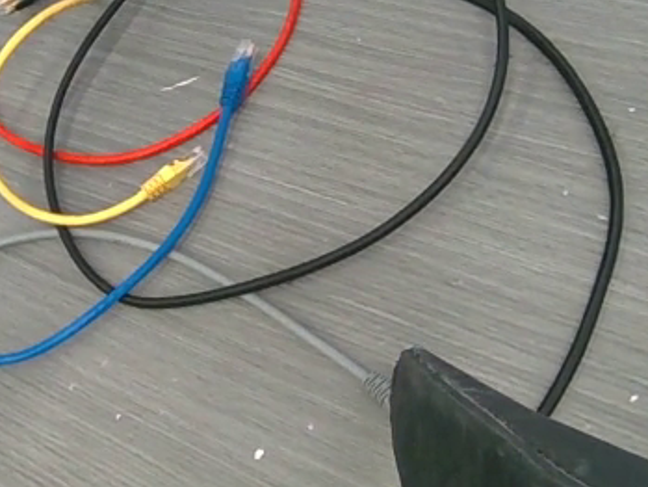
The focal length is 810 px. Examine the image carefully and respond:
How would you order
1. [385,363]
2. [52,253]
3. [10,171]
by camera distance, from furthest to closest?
[10,171], [52,253], [385,363]

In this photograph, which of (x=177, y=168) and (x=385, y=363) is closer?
(x=385, y=363)

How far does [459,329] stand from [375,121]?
13.3 centimetres

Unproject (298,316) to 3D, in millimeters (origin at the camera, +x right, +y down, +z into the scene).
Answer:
(-15, 39, 430)

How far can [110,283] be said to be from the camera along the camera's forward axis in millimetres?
455

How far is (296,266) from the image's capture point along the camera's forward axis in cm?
42.8

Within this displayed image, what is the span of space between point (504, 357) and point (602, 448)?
30.9cm

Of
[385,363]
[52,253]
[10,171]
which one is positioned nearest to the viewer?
[385,363]

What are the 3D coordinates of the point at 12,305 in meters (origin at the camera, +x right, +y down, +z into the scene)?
(-0.188, 0.037, 0.460)

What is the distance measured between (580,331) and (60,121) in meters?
0.336

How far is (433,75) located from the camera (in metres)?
0.482

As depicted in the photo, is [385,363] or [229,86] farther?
[229,86]

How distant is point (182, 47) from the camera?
52.3 cm

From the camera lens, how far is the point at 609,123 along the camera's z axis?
0.451 meters

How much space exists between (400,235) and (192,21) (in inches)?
8.32

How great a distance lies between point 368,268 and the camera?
43.6 cm

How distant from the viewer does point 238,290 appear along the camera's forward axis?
0.430 meters

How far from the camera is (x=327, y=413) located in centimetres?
40.5

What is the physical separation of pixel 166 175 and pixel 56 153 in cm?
8.1

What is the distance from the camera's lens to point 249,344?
16.81 inches

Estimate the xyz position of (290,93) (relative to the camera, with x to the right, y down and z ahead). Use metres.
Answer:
(-0.022, -0.090, 0.492)

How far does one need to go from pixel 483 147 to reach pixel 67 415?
0.884 feet

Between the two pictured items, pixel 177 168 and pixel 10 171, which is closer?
pixel 177 168
